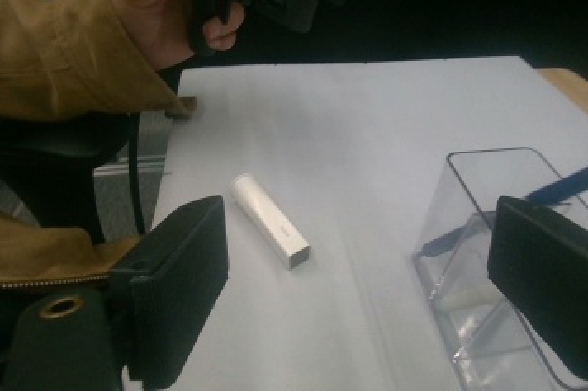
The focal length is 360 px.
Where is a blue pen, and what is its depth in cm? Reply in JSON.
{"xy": [565, 187], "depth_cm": 19.2}
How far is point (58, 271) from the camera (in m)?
0.27
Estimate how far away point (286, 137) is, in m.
0.39
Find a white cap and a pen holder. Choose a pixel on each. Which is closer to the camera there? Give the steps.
White cap: pixel (270, 220), depth ≈ 27.7 cm
Pen holder: pixel (481, 235), depth ≈ 18.2 cm
Comparison: 18.2 < 27.7
Closer to the camera: pen holder
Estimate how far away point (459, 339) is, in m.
0.22
